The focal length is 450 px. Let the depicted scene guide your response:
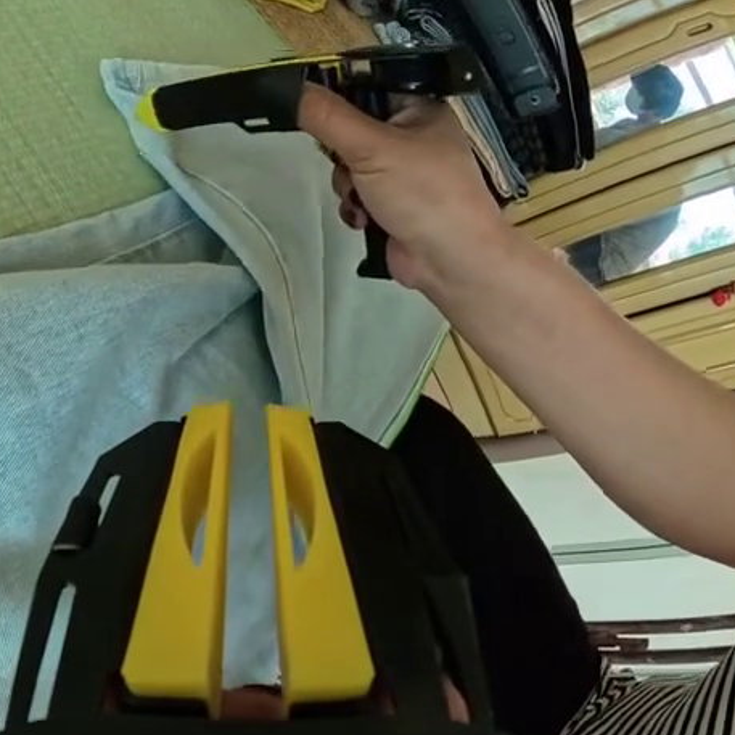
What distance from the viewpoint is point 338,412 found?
371mm

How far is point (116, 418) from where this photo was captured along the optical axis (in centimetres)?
21.2

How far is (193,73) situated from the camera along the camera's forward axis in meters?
0.351

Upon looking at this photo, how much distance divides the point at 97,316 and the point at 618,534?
7.397 ft

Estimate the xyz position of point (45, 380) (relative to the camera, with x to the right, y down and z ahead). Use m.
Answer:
(-0.150, 0.003, 0.177)

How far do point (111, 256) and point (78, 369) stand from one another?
8.6 centimetres

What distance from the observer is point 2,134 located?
202 millimetres

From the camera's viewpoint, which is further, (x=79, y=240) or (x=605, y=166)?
(x=605, y=166)

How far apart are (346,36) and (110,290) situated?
29.27 inches

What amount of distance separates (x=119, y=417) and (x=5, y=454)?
0.214 feet

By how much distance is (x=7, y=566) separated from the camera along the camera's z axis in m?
0.148

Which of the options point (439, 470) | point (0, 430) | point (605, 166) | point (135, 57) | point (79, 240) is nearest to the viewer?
point (0, 430)

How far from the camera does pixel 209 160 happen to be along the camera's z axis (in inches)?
12.56

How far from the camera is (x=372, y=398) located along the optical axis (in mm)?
410

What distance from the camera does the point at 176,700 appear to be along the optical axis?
0.168ft

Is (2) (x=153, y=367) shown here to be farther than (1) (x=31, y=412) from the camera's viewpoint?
Yes

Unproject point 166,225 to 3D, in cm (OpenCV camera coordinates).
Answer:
(-13.1, -10.0, 28.1)

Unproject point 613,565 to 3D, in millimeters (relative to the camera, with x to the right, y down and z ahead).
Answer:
(1195, 857, 1879)

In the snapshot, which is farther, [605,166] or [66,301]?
[605,166]

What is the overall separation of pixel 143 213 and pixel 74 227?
0.053 m

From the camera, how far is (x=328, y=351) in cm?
38.3

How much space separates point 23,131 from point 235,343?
0.671 ft

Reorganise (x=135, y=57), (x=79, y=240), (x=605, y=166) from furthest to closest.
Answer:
(x=605, y=166), (x=135, y=57), (x=79, y=240)
